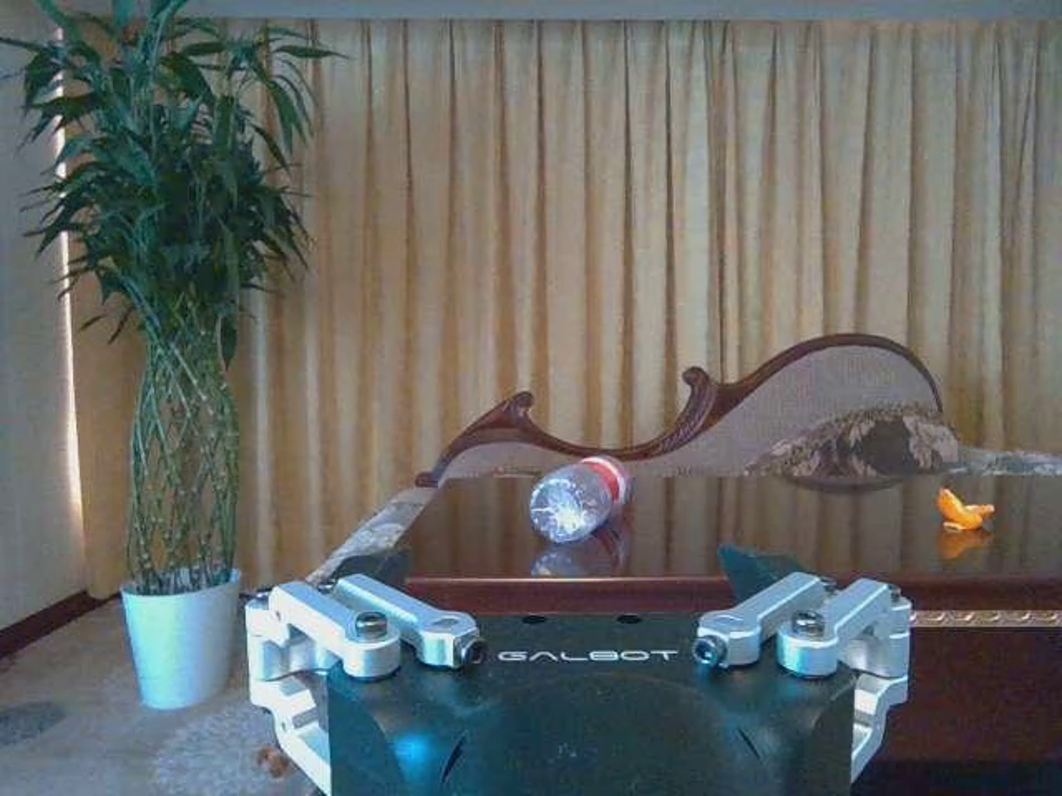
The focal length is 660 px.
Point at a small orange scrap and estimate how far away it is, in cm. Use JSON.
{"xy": [959, 514], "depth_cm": 62.6}
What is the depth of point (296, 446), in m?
2.60
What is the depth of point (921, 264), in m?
2.63
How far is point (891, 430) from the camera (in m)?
1.82
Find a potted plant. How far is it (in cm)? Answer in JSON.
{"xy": [175, 214], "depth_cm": 180.7}
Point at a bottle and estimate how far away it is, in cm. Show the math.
Location: (573, 498)
Edges: (564, 467), (595, 528)
Apparent span = √((595 − 564)² + (528 − 467)²) = 68 px
Actual span ≈ 6.1 cm
Depth = focal length × actual span ÷ apparent span = 660 × 6.1 ÷ 68 = 59.2 cm
